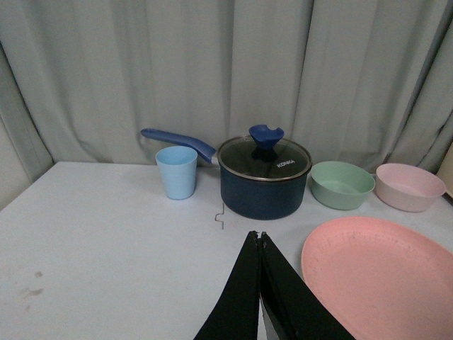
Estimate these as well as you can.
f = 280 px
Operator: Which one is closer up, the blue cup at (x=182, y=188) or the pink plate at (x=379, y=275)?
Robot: pink plate
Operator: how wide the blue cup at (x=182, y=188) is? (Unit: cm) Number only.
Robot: 6.4
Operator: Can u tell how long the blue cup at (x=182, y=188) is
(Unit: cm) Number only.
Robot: 10.3
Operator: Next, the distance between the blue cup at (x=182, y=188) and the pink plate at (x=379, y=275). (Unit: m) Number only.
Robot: 0.346
